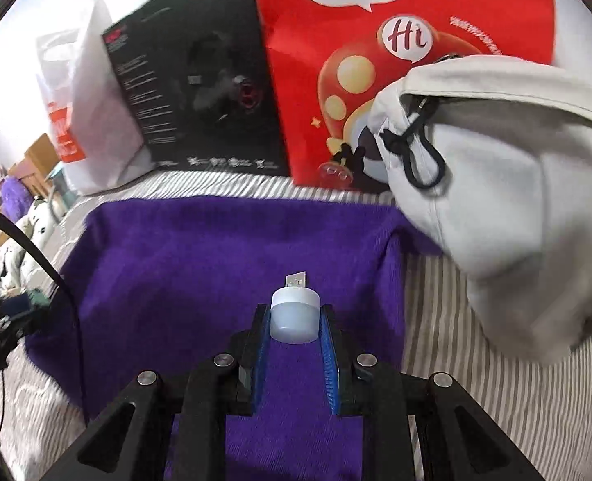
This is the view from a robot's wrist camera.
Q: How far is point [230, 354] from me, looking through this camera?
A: 7.7 cm
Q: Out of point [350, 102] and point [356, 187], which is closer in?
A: point [350, 102]
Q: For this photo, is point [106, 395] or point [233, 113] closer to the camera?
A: point [106, 395]
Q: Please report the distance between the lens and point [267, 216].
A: 20.2 cm
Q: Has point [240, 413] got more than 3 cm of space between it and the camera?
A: yes
